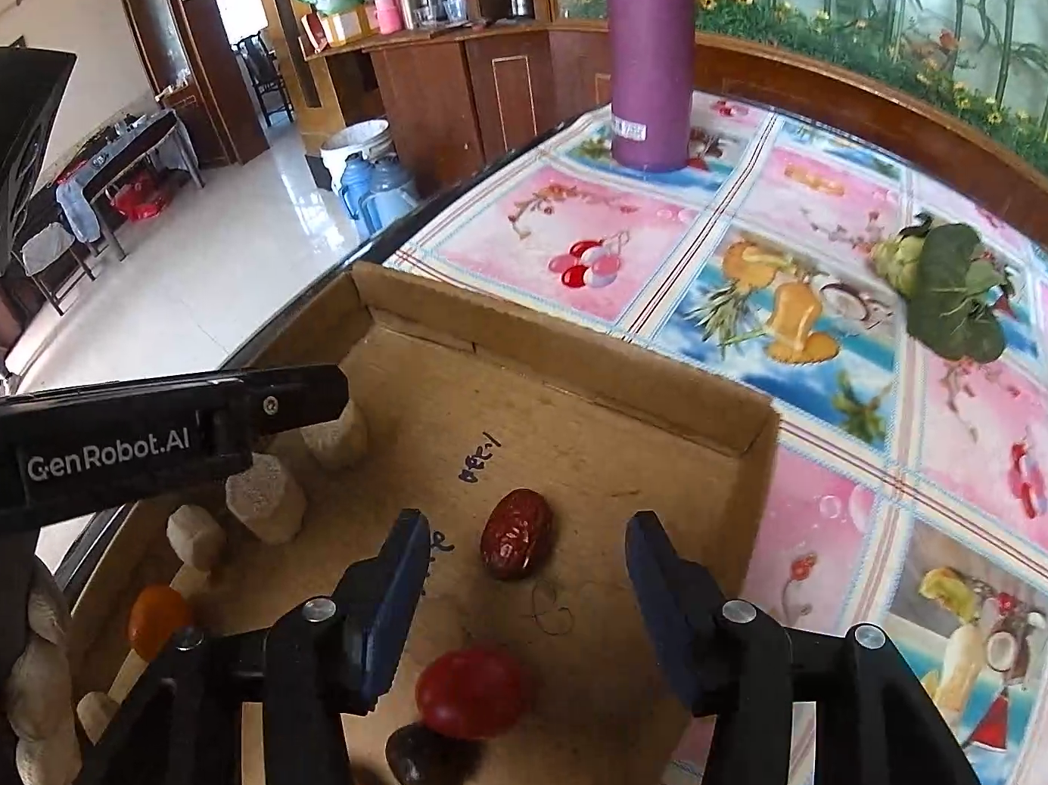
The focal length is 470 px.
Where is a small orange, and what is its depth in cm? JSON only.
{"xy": [157, 619], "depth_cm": 12.1}
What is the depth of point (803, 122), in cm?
34.0
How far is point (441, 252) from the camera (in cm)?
27.2
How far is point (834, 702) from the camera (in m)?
0.054
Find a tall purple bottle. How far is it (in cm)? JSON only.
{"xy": [649, 35], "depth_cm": 23.4}
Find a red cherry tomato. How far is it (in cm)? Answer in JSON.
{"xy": [471, 693], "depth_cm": 10.8}
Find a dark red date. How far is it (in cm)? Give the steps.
Position in the image: (516, 534)
Edge pixels: (499, 580), (539, 493)
Span in pixels = √((539 - 499)² + (580 - 493)²) = 96 px
Actual span ≈ 3.3 cm
Distance from the camera = focal length × actual span / span in pixels = 470 × 3.3 / 96 = 16.2 cm
